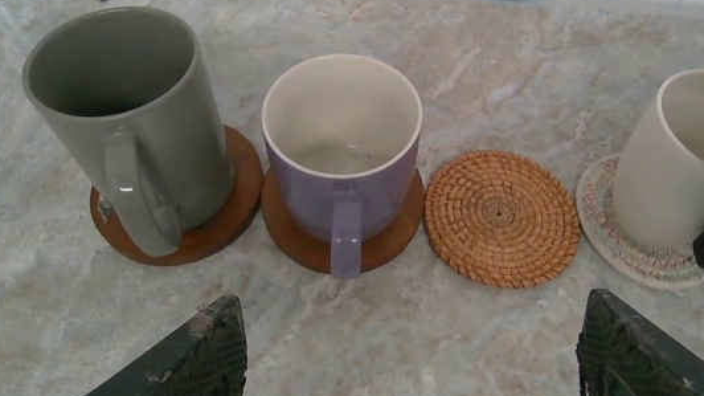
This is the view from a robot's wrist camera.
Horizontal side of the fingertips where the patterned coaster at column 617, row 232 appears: right
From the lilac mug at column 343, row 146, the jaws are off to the right as seen in the photo.
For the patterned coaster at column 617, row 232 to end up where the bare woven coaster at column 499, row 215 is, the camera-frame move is 3.1in left, 0.4in up and 0.2in forward.
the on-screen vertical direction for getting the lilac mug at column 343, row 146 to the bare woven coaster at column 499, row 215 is down
